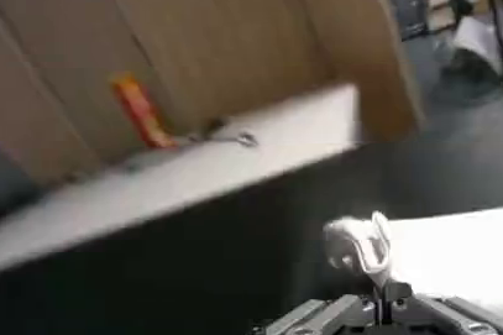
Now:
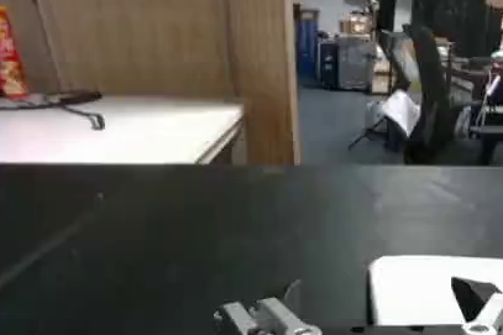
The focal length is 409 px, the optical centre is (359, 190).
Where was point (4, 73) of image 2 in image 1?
[150, 128]
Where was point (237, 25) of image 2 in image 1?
[317, 8]
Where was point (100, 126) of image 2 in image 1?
[253, 143]
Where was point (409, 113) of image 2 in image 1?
[484, 36]
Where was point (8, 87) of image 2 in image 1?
[157, 138]
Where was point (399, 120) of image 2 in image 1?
[477, 47]
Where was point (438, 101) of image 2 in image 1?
out of view
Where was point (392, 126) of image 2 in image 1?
[472, 56]
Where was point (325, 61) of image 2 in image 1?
hidden
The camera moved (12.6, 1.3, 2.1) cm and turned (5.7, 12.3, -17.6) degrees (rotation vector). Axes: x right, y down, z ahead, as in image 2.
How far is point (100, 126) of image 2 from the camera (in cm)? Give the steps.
In image 1: (253, 143)
Lens distortion: small
With the camera's turn undone = (253, 143) rotated by (-5.7, -12.3, 17.6) degrees = (170, 135)
Shift in x = 170 - 100 = 70 px
Pixels from centre = 170 - 359 = -189 px
Depth = (focal length * move right - pixels from centre * move ahead) / shift = (409 * 12.6 - (-189) * 2.1) / 70 = (5153.4 - (-396.9)) / 70 = 5550.3 / 70 = 79.3 cm
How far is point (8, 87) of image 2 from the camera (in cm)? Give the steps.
In image 1: (157, 138)
Lens distortion: small
With the camera's turn undone = (157, 138) rotated by (-5.7, -12.3, 17.6) degrees = (62, 94)
Shift in x = 62 - 8 = 54 px
Pixels from centre = 62 - 359 = -297 px
Depth = (focal length * move right - pixels from centre * move ahead) / shift = (409 * 12.6 - (-297) * 2.1) / 54 = (5153.4 - (-623.7)) / 54 = 5777.1 / 54 = 107.0 cm
